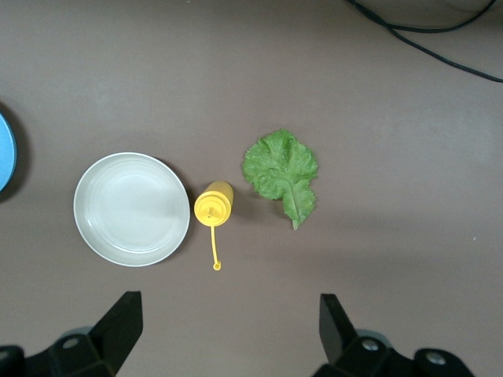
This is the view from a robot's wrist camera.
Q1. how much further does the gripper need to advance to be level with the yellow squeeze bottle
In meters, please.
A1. 0.222

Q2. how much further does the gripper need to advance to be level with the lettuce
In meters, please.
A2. 0.357

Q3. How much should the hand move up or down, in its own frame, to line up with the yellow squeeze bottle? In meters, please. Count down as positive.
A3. -0.017

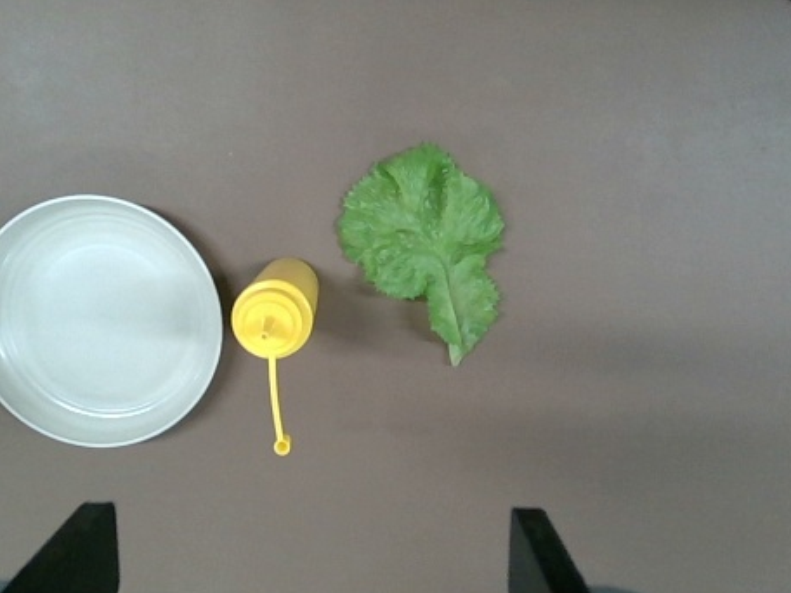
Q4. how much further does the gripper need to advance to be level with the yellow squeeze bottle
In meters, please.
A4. 0.222

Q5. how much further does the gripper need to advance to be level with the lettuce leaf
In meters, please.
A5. 0.357

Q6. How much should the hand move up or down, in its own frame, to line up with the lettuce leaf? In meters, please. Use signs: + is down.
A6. -0.057

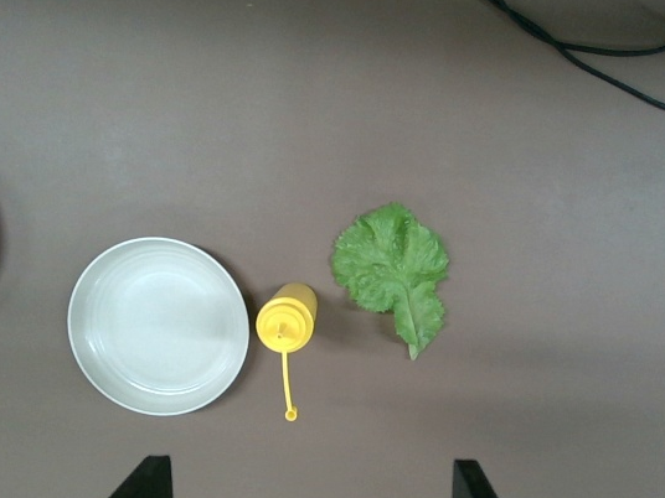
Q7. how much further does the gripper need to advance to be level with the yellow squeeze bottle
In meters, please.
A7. 0.229

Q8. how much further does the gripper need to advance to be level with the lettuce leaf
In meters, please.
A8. 0.364

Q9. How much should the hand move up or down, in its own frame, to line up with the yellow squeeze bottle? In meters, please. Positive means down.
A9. -0.014

